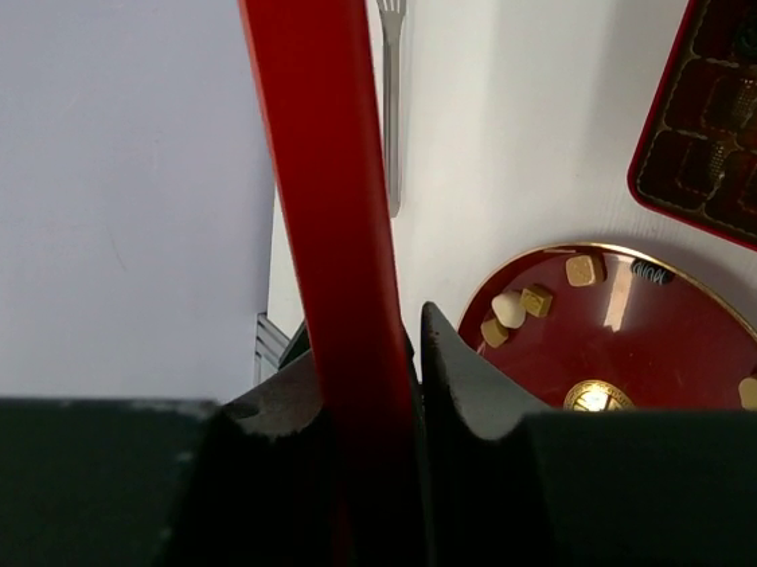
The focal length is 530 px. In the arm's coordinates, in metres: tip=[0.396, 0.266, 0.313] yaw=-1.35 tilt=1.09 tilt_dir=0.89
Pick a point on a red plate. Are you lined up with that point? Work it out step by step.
Red plate: at (667, 344)
Going straight down, the gripper lands at: (743, 244)
Offset right in the image: about -0.044 m
Offset up in the image: about -0.077 m
Image right, in the arm's axes = (cos(yaw), sin(yaw)) = (cos(-1.35), sin(-1.35)) = (0.219, -0.976)
Image up, in the arm's axes = (-sin(yaw), cos(yaw)) = (0.976, 0.219)
Move = offset right * image right + offset up * image up = -0.044 * (0.219, -0.976) + (-0.077) * (0.976, 0.219) = (-0.085, 0.026) m
New position = tip + move = (0.396, 0.266) + (-0.085, 0.026) = (0.311, 0.292) m
Length of the move = sqrt((-0.085)^2 + 0.026^2) = 0.089 m
Lined up (within 0.02 m)? 0.089 >= 0.02, so no
